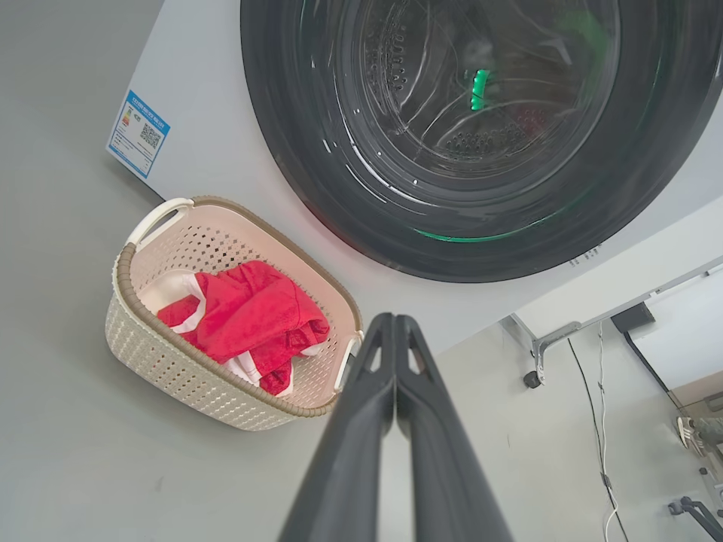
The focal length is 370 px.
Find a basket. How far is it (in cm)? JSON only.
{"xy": [215, 235], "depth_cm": 46.9}
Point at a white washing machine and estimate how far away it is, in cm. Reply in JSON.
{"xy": [482, 145], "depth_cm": 43.5}
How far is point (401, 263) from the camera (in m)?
0.47
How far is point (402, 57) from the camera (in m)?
0.42
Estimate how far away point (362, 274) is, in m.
0.53
